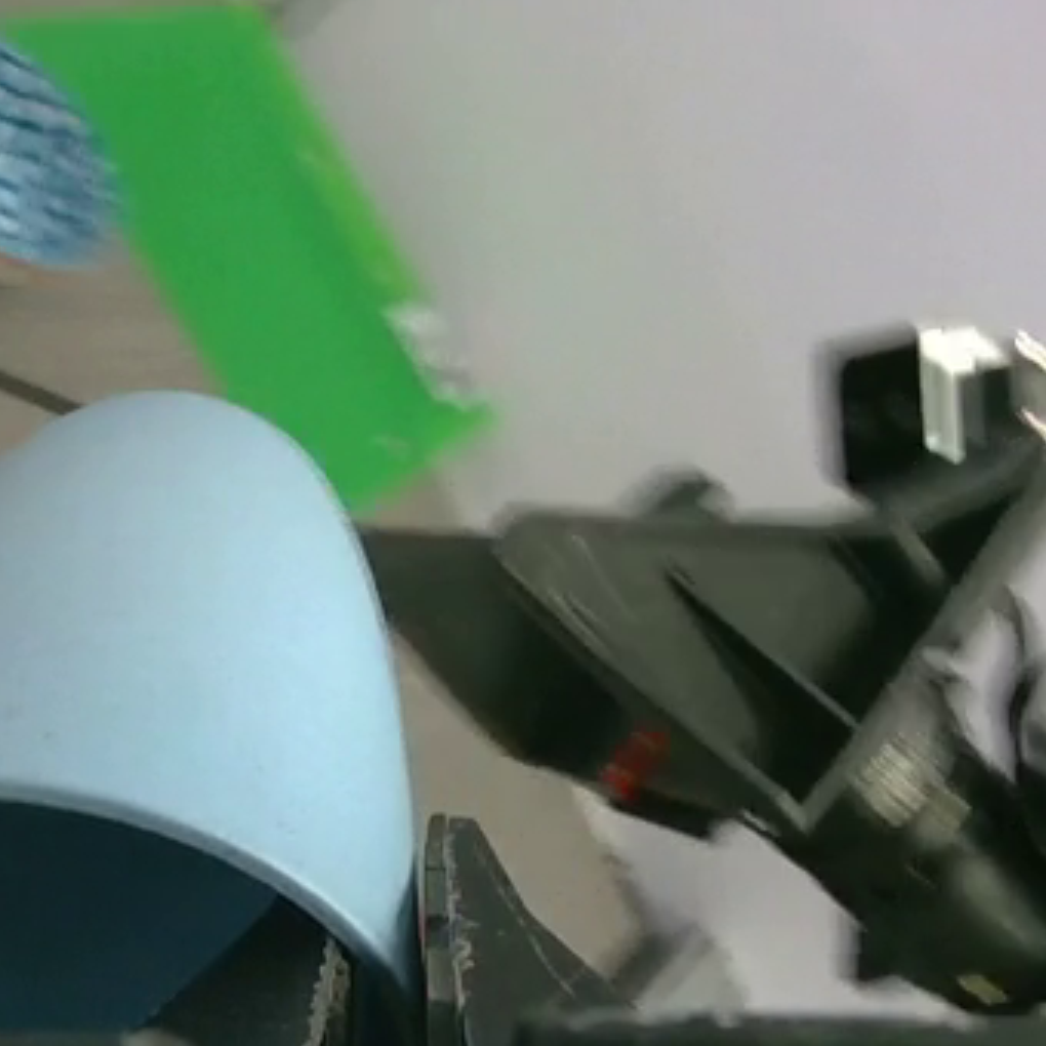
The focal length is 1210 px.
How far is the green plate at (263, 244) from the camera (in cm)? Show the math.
Actual span ≈ 30.6 cm
Edges: (123, 13), (412, 474)
Span in pixels = √((412 - 123)² + (474 - 13)²) = 544 px
Depth = focal length × actual span / span in pixels = 1210 × 30.6 / 544 = 68.1 cm
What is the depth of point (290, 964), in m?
0.094
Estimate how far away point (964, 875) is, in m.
0.301
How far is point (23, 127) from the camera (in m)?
0.533
